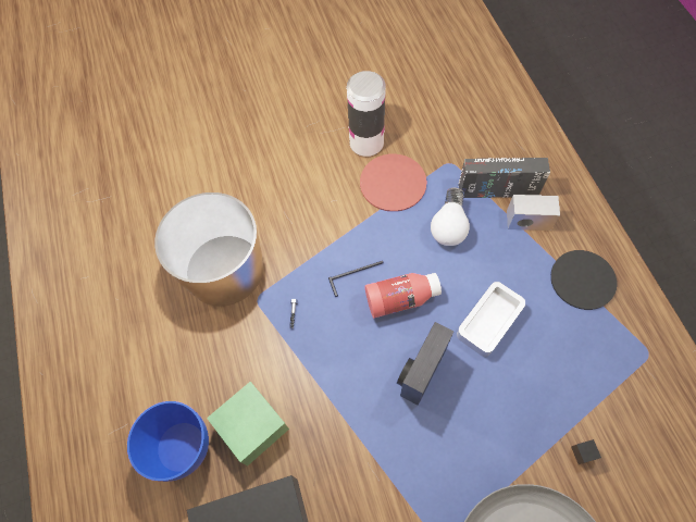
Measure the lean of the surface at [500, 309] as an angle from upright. 90°
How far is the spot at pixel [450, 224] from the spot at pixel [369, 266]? 13 cm
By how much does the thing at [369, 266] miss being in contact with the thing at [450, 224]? 8 cm
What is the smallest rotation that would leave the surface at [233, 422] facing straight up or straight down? 0°
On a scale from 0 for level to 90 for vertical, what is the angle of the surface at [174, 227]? 86°
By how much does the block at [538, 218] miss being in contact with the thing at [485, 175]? 2 cm
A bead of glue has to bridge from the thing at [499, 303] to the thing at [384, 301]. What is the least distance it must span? 4 cm
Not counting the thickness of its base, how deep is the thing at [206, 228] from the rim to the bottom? 10 cm
